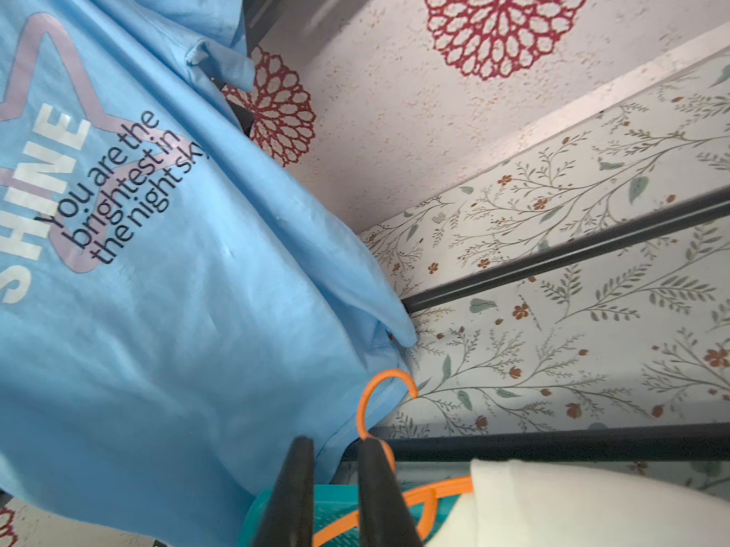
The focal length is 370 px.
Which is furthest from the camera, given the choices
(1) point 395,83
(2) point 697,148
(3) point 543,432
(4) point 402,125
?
(4) point 402,125

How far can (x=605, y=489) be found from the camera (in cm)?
18.2

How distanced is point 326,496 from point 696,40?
0.57 m

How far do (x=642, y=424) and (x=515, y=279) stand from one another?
0.14 meters

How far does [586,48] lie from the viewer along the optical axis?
0.44 meters

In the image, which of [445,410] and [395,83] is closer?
[445,410]

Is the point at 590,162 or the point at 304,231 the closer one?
the point at 304,231

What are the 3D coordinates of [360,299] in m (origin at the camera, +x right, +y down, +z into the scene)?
(-0.007, 0.026, 0.410)

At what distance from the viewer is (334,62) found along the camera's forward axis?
1.612ft

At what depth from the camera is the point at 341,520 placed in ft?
0.86

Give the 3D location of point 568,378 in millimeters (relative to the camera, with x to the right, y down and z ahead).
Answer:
(169, 81, 325)

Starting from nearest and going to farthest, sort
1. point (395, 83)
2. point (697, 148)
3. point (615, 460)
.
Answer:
point (615, 460)
point (697, 148)
point (395, 83)

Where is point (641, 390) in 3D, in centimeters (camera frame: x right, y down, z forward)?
(20.1, 7.9, 28.9)

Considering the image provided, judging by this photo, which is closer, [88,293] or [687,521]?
[687,521]

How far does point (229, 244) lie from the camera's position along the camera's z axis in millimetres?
341

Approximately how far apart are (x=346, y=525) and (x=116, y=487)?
19.1 cm

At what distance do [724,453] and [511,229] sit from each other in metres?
0.27

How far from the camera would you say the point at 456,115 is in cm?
52.6

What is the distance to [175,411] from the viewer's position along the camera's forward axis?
1.072 ft

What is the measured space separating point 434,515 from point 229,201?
0.28 metres

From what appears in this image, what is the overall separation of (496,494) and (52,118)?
382mm

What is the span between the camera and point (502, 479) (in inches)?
8.14

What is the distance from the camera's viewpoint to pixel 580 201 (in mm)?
410
